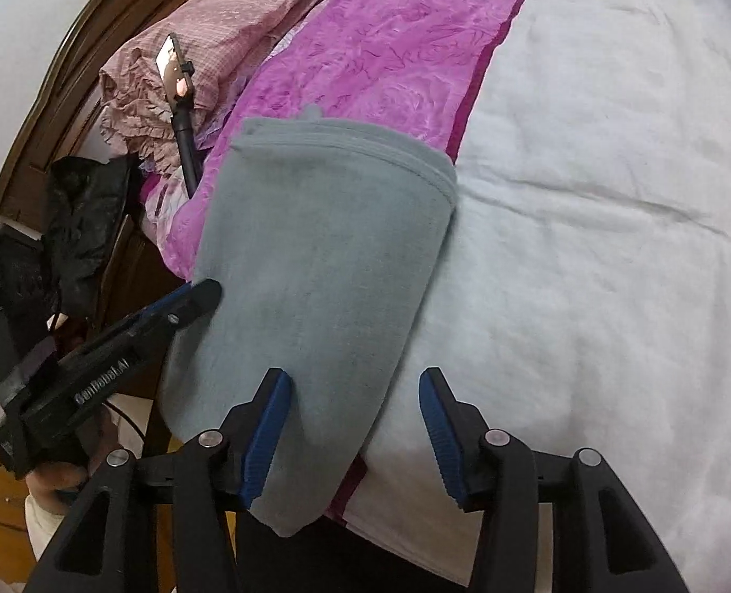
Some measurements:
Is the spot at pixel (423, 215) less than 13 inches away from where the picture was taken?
Yep.

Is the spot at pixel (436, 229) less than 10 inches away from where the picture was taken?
Yep.

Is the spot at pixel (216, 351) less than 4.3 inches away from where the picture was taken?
Nope.

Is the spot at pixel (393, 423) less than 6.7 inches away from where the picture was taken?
Yep.

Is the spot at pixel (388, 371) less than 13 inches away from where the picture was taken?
Yep.

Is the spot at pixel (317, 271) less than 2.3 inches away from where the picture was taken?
Nope.

